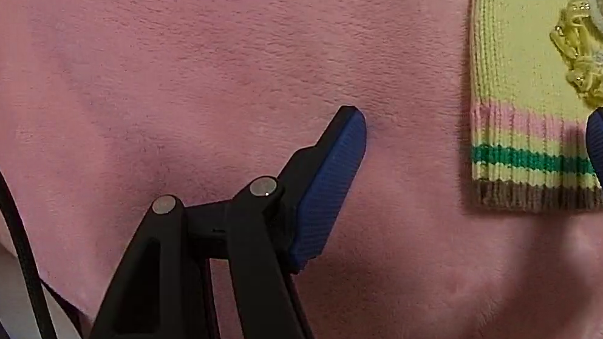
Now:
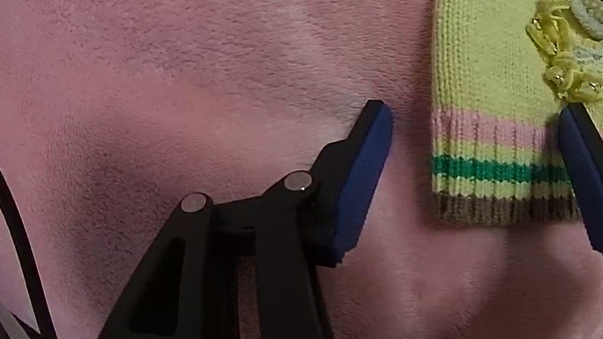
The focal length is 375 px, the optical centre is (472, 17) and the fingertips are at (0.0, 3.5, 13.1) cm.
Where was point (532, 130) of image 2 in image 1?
[560, 124]
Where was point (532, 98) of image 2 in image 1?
[558, 95]
